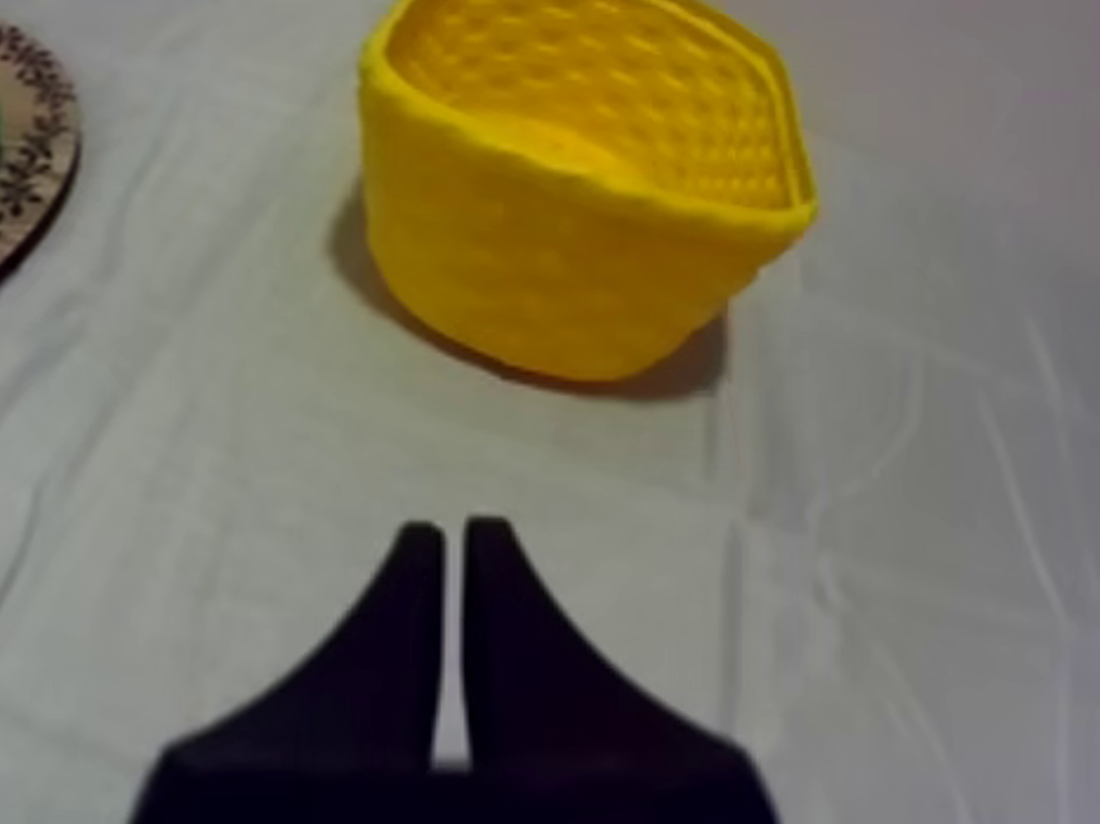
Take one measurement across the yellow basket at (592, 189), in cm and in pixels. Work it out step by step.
True size ≈ 16.0 cm
Edge pixels: (361, 84), (779, 251)
Size in the image = √((779 − 361)² + (251 − 84)²) = 450 px
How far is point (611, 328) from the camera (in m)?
0.35
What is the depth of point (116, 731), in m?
0.24
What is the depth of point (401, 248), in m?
0.35
